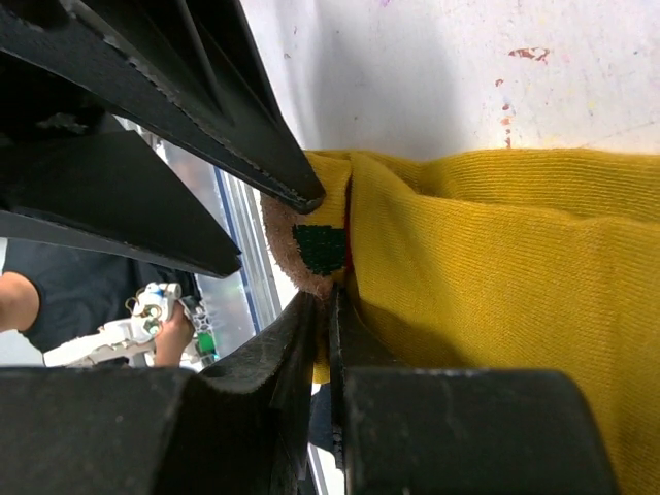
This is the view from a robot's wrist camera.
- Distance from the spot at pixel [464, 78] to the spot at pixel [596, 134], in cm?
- 3.4 cm.
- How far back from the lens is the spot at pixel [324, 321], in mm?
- 136 mm.
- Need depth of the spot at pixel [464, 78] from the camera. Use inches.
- 3.7 in.
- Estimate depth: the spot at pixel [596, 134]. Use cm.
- 7.1 cm.
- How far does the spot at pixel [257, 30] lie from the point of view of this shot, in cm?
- 20.2 cm.
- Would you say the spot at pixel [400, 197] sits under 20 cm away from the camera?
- Yes.
